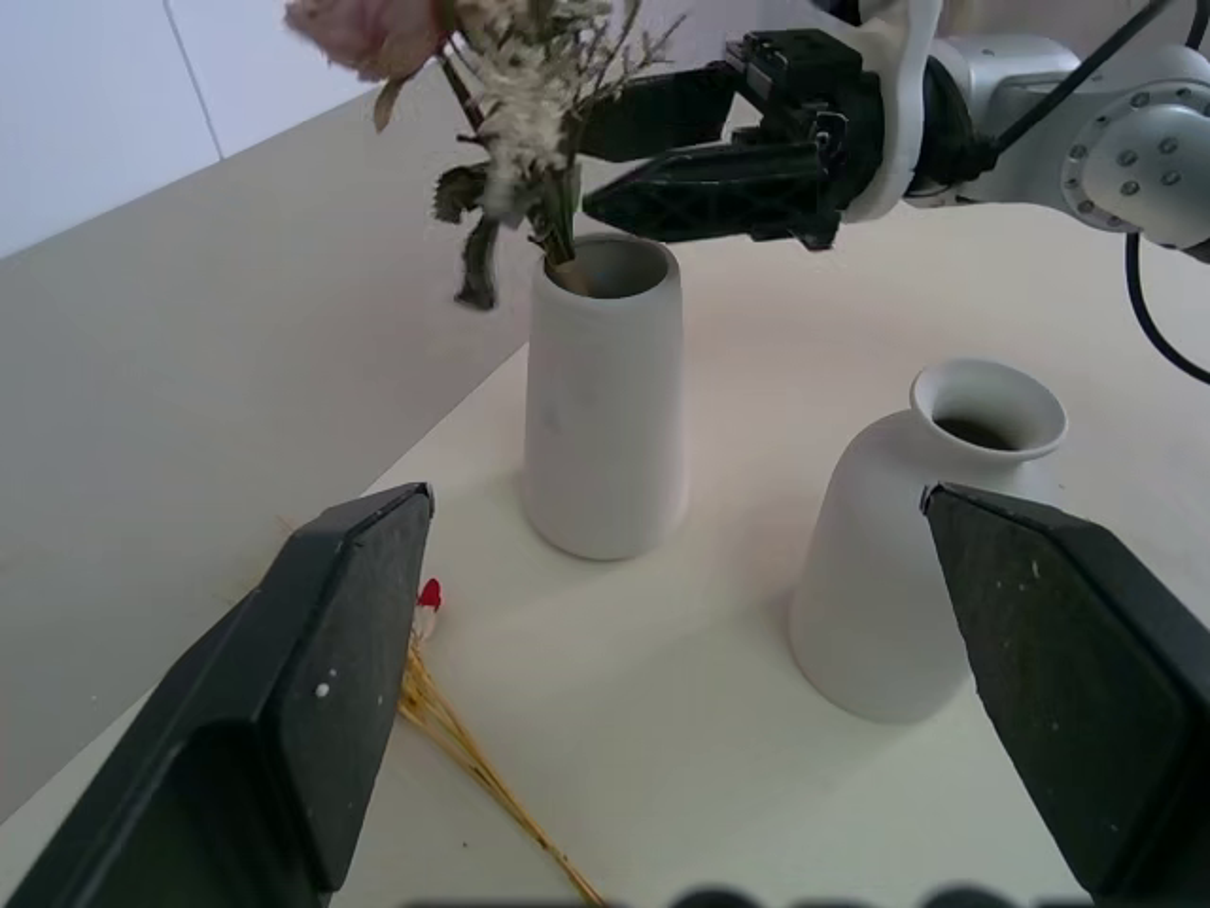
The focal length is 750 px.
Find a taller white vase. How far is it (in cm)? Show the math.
Location: (607, 477)
Endpoints: (528, 397), (683, 397)
Size in the image = 683 − 528 = 155 px
True size ≈ 6.5 cm
Distance from the camera = focal length × true size / size in the image = 750 × 6.5 / 155 = 31.5 cm
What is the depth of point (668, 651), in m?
0.32
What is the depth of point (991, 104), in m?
0.27
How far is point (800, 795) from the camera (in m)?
0.28
